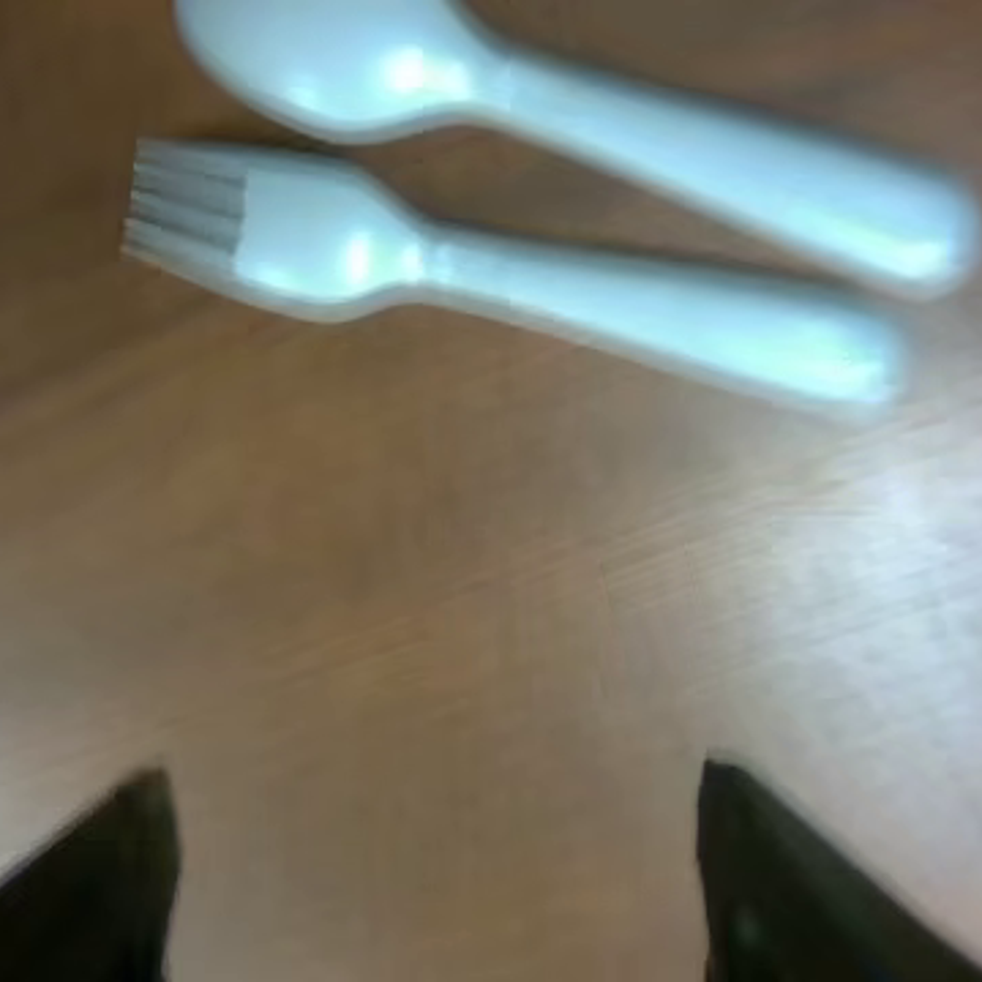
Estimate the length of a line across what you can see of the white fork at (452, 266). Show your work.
True span: about 16.1 cm
Edge pixels: (131, 202), (904, 356)
Apparent span = sqrt((904 - 131)^2 + (356 - 202)^2) = 788 px
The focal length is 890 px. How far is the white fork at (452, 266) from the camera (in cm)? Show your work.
Distance = focal length * true span / apparent span = 890 * 16.1 / 788 = 18.2 cm
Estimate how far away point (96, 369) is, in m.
0.181
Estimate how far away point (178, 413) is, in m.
0.185
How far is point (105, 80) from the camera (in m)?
0.161
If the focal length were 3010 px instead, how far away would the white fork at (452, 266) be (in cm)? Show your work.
Distance = focal length * true span / apparent span = 3010 * 16.1 / 788 = 61.5 cm
